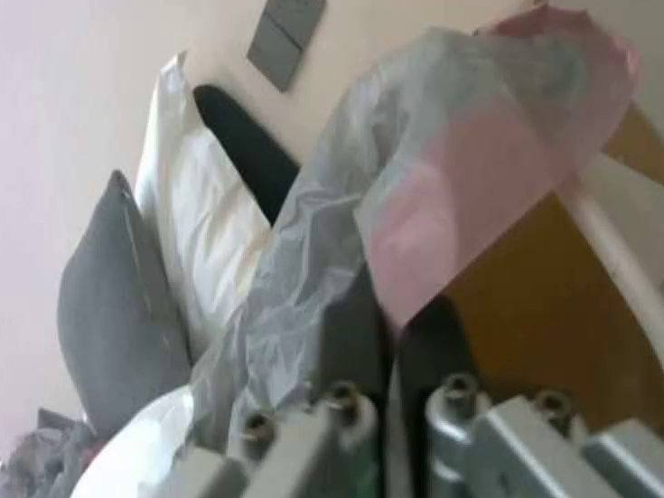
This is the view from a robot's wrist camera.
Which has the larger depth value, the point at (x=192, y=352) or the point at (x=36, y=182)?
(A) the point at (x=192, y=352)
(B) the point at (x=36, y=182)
(B) the point at (x=36, y=182)
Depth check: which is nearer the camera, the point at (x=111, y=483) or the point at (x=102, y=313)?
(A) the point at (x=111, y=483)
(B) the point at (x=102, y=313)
(A) the point at (x=111, y=483)
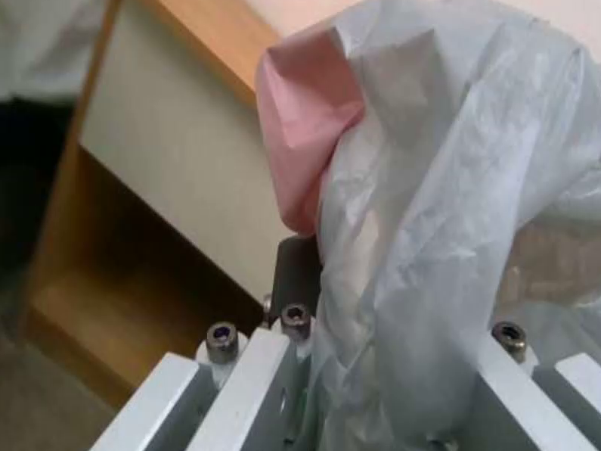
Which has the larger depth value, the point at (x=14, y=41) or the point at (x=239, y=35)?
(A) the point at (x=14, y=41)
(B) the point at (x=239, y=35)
(B) the point at (x=239, y=35)
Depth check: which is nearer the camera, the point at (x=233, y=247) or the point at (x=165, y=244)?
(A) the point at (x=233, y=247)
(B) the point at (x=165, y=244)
(A) the point at (x=233, y=247)
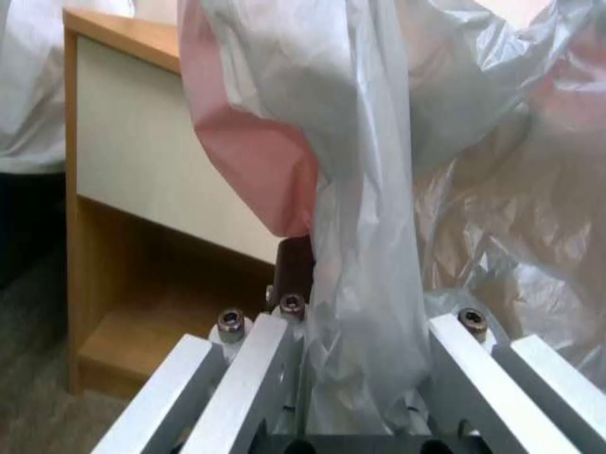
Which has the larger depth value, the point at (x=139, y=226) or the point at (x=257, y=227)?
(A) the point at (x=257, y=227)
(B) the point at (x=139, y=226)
(B) the point at (x=139, y=226)
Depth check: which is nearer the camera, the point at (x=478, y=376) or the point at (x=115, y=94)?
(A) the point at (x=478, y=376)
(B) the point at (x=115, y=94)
(A) the point at (x=478, y=376)
